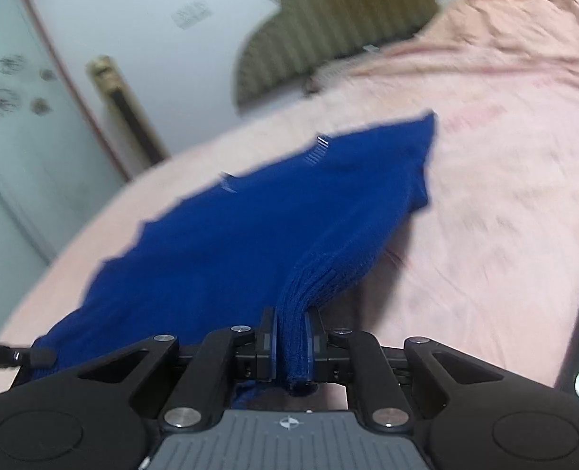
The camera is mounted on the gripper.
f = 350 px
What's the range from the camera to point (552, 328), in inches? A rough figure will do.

6 inches

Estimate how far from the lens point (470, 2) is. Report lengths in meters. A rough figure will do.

0.63 meters

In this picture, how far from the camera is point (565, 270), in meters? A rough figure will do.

0.17 meters

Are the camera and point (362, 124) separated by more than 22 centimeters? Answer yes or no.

yes

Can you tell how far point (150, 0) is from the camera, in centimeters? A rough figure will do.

136 centimeters

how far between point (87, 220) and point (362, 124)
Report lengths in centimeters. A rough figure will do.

134 centimeters

